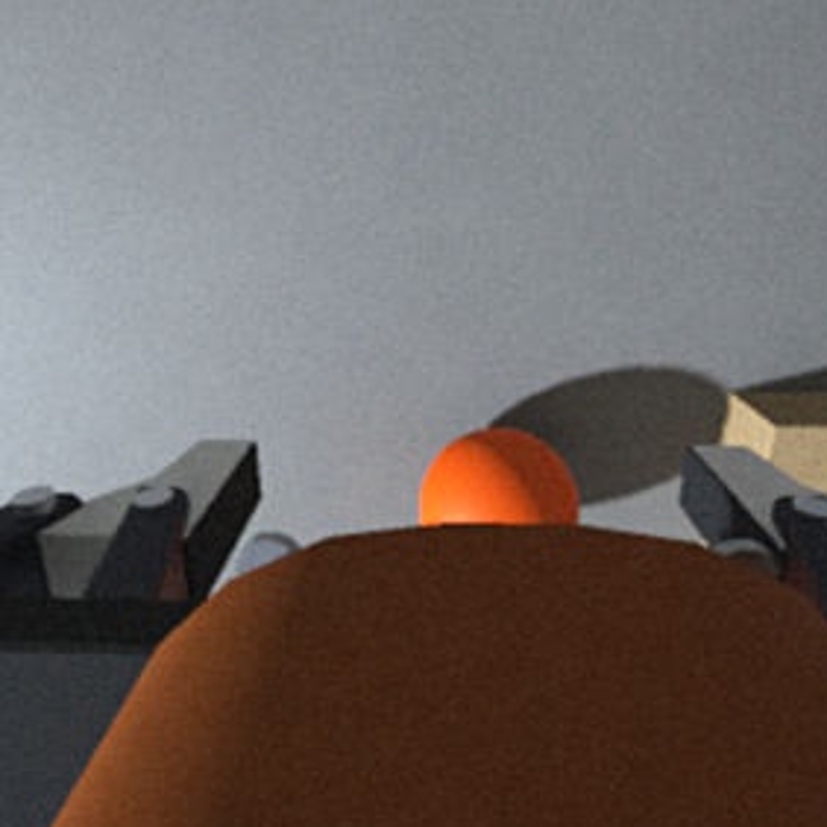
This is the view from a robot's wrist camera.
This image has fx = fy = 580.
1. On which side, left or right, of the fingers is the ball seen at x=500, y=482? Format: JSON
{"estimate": "right"}
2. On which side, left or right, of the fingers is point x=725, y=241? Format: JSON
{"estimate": "right"}
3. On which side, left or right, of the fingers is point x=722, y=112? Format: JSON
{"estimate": "right"}
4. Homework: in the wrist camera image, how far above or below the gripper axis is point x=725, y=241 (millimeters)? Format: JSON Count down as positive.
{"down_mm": -21}
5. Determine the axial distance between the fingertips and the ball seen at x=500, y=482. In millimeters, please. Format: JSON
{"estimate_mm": 82}
